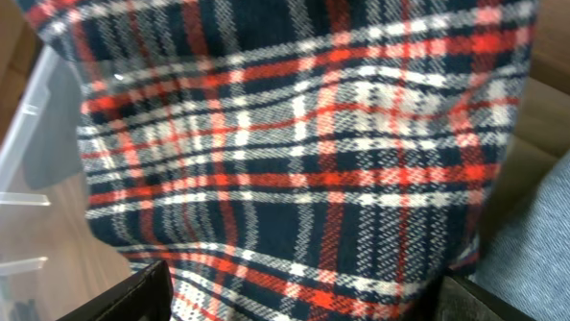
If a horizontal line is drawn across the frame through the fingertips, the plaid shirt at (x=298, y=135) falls above it.
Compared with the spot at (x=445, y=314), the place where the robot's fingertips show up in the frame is higher.
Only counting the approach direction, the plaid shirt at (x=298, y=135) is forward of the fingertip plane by 2.0 cm.
